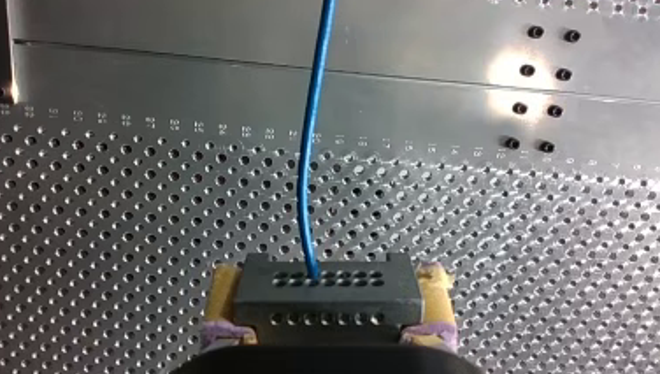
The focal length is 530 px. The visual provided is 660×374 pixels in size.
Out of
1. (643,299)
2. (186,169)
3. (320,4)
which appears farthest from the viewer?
(643,299)

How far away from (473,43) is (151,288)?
35.5cm

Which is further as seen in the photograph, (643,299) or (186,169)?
(643,299)

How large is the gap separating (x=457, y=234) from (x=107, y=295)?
329mm

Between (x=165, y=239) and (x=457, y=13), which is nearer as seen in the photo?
(x=457, y=13)

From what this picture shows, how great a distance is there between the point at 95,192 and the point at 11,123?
8.6 centimetres

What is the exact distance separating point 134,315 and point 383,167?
0.890ft

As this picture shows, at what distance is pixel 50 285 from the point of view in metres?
0.484

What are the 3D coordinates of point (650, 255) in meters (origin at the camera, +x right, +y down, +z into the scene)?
(0.295, 0.063, 0.491)

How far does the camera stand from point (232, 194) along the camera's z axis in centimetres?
46.8

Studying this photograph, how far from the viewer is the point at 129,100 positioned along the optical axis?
0.441m

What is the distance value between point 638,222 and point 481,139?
16.6cm

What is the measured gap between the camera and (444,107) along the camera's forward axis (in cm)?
44.8

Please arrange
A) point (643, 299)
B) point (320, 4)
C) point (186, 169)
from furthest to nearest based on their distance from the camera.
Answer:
point (643, 299), point (186, 169), point (320, 4)

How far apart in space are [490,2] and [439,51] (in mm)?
53

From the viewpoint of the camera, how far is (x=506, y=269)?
19.34 inches

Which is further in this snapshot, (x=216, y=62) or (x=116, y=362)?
(x=116, y=362)

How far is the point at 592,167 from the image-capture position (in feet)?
1.530

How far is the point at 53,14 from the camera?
421 millimetres

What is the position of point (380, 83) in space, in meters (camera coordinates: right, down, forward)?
(0.041, -0.086, 0.441)

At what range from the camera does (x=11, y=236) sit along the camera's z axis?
0.469 metres

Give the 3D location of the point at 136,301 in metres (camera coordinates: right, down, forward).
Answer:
(-0.182, 0.107, 0.490)

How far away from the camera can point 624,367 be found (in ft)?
1.717
